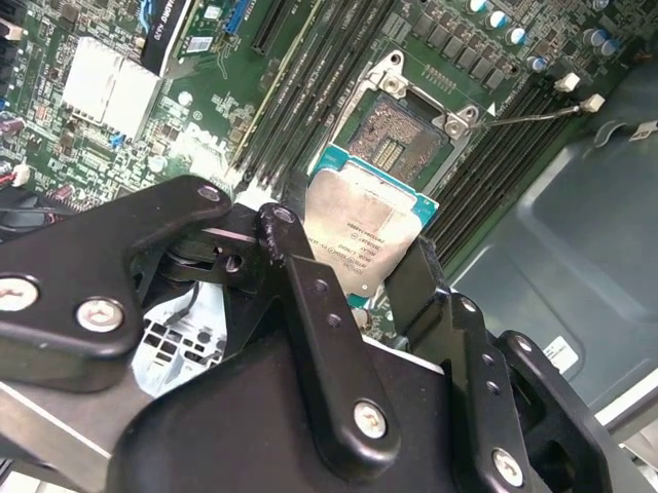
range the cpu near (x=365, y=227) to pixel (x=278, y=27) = 14.8 centimeters
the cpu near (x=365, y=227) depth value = 14.0 centimeters
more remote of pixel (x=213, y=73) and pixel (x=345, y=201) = pixel (x=213, y=73)
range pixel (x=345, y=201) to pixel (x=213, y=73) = 15.0 centimeters
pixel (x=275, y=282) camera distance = 9.4 centimeters
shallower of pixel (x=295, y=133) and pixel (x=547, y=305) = pixel (x=547, y=305)
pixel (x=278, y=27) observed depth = 22.4 centimeters
